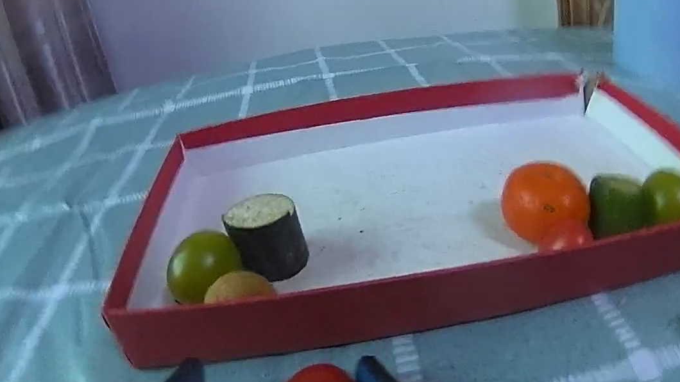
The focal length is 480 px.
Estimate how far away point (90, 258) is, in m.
0.276
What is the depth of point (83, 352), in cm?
20.7
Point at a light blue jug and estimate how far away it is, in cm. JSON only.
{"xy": [658, 6], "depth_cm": 33.0}
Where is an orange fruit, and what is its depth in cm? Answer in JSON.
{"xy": [544, 194], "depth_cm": 19.0}
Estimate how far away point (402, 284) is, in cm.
15.9
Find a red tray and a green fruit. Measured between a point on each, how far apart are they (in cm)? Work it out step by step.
Red tray: at (394, 180), depth ≈ 27.5 cm
Green fruit: at (205, 255), depth ≈ 19.8 cm
Gap across the image ≈ 10.8 cm
Depth gap = 27.5 - 19.8 = 7.7 cm
Total distance = √(gap across the image² + depth gap²) = √(10.8² + 7.7²) = 13.3 cm
